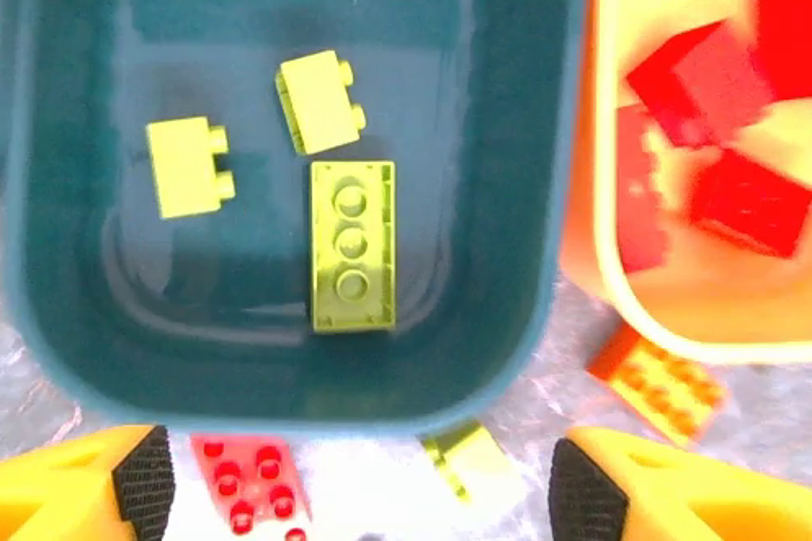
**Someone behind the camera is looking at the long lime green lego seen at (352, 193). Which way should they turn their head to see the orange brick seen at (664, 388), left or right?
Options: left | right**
right

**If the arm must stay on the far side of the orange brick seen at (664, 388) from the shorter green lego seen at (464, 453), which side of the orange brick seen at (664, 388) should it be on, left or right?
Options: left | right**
right

